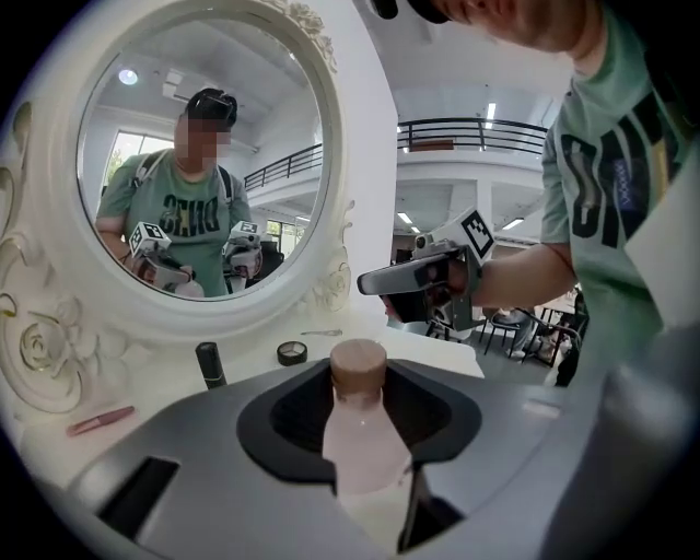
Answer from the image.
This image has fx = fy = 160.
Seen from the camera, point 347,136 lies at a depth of 14 inches.
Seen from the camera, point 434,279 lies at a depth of 7 inches.
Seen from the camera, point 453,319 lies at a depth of 8 inches.
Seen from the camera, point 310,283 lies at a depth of 13 inches.
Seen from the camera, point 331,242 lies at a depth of 15 inches.
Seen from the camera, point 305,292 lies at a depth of 13 inches.
